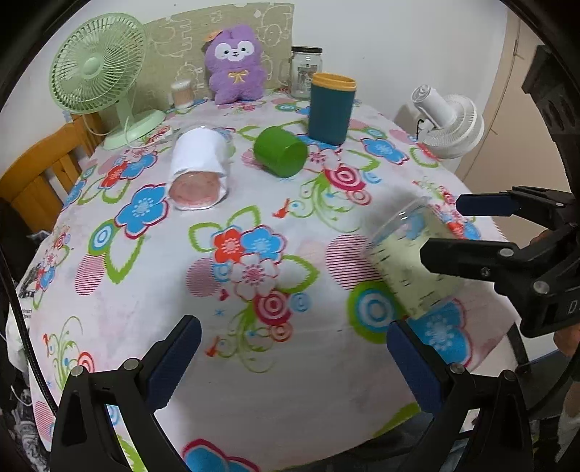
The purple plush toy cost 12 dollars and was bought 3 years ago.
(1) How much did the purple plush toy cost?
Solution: The purple plush toy cost 12 dollars.
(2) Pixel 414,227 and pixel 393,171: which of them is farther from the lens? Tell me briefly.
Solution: Pixel 393,171 is farther.
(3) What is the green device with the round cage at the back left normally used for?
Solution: Blowing air to cool people
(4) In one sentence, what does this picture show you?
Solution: It shows a robot gripper over a flower-patterned table with cylindrical containers, a purple plush toy and fans around the far side.
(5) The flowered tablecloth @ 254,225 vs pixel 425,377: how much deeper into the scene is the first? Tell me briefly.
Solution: About 0.149 meters.
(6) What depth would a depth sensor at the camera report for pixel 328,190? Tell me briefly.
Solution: I'd say 0.248 meters.
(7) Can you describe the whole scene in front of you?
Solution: A round table with a colorful floral covering holds several cylindrical items, including a white one, a green one, and a dark teal one with an orange-brown top. At the back are a green fan, a purple plush toy and a clear glass jar, with a white fan off to the right. Black gripper parts reach in from the right and the bottom, near a pale green and white object lying on the table.
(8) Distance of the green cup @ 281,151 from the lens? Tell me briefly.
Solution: Somewhere near 0.223 meters.
